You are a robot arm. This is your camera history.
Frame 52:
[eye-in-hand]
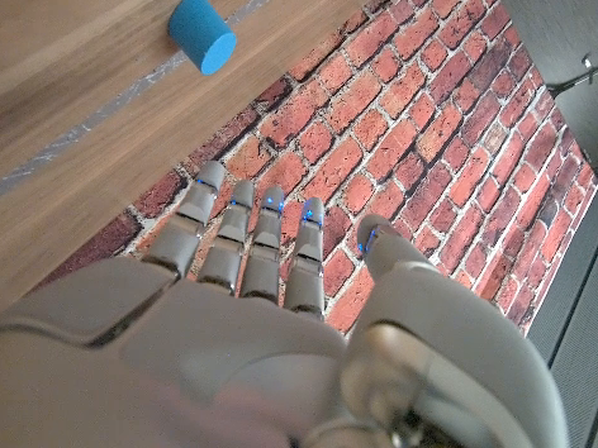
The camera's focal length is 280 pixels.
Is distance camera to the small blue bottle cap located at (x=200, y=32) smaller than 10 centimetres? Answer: no
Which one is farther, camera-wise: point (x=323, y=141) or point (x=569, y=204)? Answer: point (x=569, y=204)
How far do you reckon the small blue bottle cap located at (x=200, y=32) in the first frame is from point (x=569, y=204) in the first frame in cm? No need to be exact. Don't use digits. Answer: one hundred fifteen centimetres
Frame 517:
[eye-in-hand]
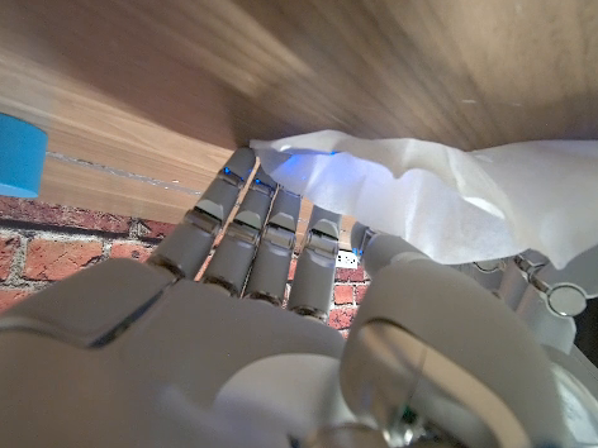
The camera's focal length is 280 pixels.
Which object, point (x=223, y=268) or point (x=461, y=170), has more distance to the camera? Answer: point (x=461, y=170)
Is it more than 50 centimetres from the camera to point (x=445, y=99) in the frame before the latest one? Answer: yes
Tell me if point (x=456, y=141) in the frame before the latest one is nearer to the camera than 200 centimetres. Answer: yes
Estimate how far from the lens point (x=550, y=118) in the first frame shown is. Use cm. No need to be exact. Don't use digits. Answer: ninety-four centimetres
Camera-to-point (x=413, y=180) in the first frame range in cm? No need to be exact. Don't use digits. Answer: sixty-seven centimetres
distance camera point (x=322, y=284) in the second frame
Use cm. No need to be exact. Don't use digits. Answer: eleven centimetres
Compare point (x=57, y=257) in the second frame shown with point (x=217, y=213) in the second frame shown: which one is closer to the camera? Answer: point (x=217, y=213) in the second frame shown
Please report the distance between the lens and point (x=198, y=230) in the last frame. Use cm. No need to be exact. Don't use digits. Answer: ten centimetres
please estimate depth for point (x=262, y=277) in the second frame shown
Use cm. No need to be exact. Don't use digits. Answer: eleven centimetres
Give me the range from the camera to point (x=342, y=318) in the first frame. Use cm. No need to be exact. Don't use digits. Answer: fifty-six centimetres
